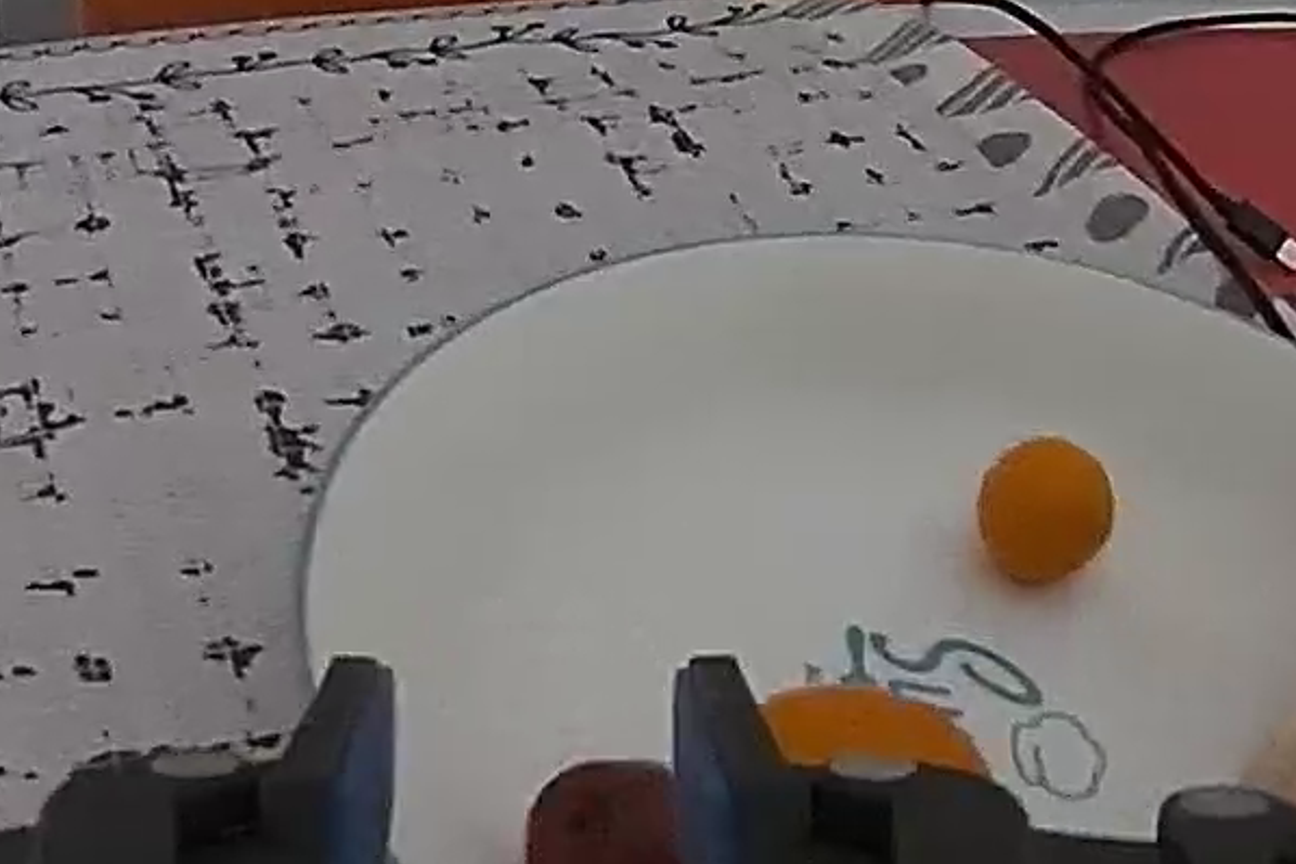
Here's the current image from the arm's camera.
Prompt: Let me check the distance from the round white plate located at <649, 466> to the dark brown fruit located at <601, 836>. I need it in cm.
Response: ~9.5 centimetres

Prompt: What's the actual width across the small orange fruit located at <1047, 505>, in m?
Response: ~0.025 metres

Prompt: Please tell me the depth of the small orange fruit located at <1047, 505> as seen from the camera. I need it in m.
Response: ~0.266 metres

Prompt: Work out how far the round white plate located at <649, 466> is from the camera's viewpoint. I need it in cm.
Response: ~27.4 centimetres

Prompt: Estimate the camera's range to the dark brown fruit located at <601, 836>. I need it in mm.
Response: ~188 millimetres

